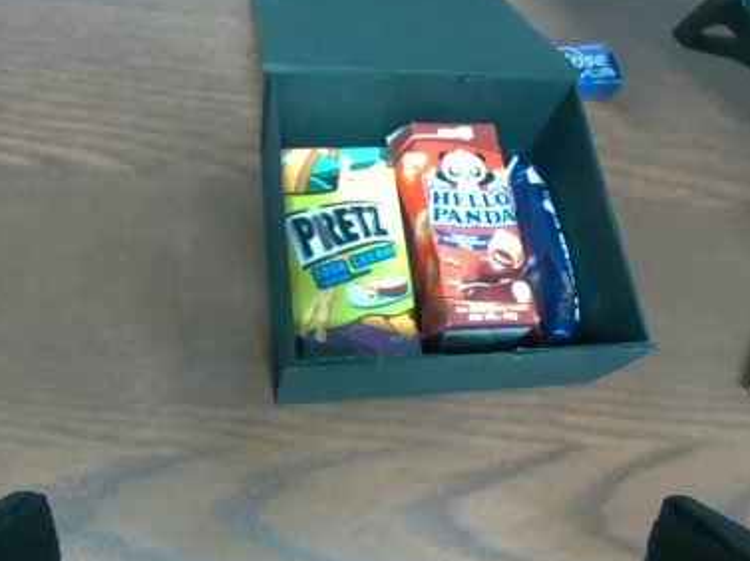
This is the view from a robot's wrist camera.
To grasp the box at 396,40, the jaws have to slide right.
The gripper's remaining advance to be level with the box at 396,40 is 15 inches.
